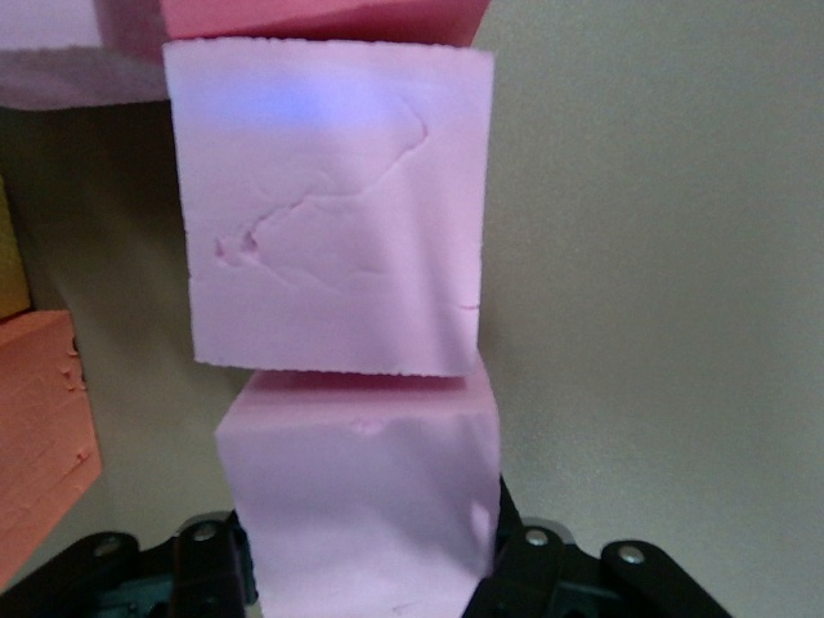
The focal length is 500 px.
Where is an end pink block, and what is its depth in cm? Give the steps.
Position in the image: (447, 22)
Endpoints: (168, 23), (479, 23)
Span in pixels = 479 − 168 = 311 px
Actual span ≈ 5.8 cm
Distance = focal length × actual span / span in pixels = 500 × 5.8 / 311 = 9.3 cm
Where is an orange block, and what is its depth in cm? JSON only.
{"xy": [49, 456], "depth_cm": 15.0}
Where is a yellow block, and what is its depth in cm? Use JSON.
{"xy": [13, 277], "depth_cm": 15.3}
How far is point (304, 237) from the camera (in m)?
0.10
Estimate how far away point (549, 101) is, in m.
0.14
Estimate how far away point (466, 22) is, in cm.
9.8
